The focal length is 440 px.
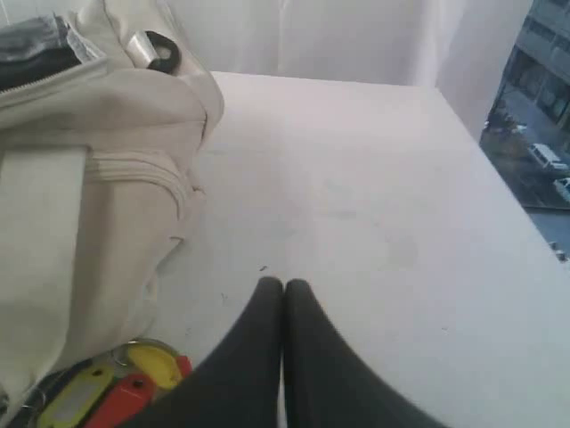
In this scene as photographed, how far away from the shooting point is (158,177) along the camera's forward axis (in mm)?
248

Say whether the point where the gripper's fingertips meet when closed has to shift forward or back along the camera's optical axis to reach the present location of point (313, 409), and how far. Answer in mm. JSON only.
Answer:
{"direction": "back", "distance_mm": 57}

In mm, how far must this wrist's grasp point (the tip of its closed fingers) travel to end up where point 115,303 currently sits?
154

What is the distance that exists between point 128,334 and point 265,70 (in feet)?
1.995

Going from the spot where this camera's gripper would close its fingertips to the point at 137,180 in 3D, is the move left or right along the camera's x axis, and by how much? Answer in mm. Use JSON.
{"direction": "left", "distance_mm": 81}

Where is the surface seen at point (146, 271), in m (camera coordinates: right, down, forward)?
(-0.078, 0.043, 0.250)

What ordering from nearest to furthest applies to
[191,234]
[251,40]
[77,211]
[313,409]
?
[313,409] → [77,211] → [191,234] → [251,40]

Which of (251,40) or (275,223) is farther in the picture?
(251,40)

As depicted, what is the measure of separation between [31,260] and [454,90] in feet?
2.473

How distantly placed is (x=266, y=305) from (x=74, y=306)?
0.574 ft

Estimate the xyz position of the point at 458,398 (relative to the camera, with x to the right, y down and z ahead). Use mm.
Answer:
(111, 129, 283)

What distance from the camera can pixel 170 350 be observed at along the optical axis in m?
0.280

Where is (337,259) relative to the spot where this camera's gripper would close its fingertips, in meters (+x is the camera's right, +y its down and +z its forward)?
(0.045, 0.023, 0.253)

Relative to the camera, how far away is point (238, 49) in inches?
29.94

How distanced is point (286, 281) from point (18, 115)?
0.214 m

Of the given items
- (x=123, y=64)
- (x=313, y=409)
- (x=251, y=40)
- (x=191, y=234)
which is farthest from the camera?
(x=251, y=40)

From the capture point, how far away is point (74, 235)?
0.716 ft

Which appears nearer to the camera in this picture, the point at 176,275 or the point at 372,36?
the point at 176,275

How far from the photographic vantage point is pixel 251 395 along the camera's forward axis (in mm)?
66

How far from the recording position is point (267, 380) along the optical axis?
0.234ft

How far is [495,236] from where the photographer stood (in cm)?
41.7

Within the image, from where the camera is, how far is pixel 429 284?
1.180 feet

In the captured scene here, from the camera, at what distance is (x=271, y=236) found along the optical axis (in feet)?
1.278

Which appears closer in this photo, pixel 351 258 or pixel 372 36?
pixel 351 258

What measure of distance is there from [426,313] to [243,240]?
0.159 m

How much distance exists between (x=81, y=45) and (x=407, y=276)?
0.310m

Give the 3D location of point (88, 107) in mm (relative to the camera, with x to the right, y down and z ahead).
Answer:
(-106, -48, 240)
